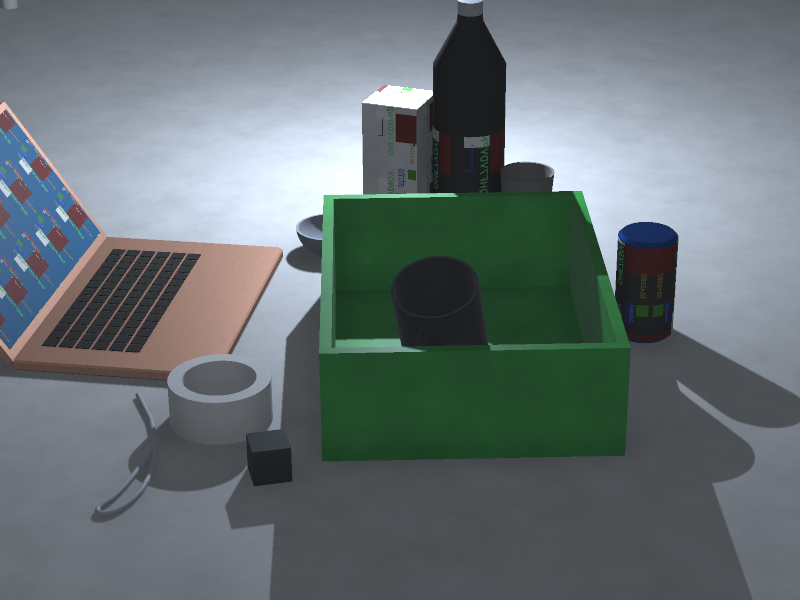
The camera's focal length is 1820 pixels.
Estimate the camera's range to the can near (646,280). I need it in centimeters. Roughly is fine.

199 centimetres

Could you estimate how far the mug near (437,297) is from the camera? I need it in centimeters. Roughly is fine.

188 centimetres

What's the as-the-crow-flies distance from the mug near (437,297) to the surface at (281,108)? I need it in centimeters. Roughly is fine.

93 centimetres

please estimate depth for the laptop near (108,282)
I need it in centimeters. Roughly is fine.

215 centimetres

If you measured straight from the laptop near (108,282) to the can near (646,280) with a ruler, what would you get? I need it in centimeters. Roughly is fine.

63 centimetres

